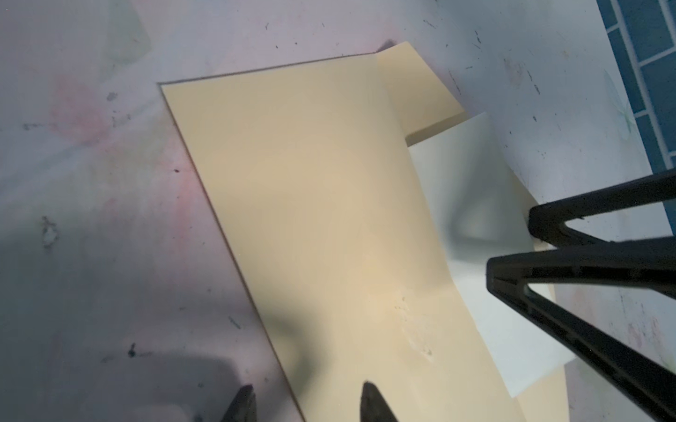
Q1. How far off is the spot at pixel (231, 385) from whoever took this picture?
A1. 94mm

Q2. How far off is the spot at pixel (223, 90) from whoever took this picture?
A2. 113mm

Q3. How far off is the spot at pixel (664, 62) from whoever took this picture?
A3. 485mm

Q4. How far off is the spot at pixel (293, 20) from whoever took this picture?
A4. 141mm

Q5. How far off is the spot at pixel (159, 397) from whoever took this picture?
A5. 82mm

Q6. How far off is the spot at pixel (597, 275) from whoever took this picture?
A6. 112mm

